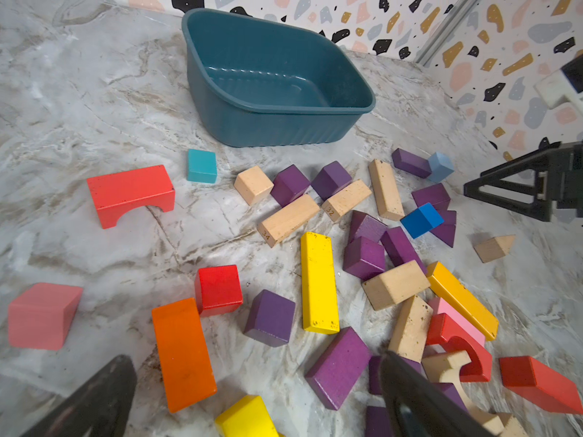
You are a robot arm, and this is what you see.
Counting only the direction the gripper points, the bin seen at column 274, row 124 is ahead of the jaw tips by 22.2 centimetres.
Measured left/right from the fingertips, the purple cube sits 0.8 centimetres right.
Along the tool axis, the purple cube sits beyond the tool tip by 7.5 centimetres.
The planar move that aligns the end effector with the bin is 1.8 centimetres right and 5.7 centimetres up.
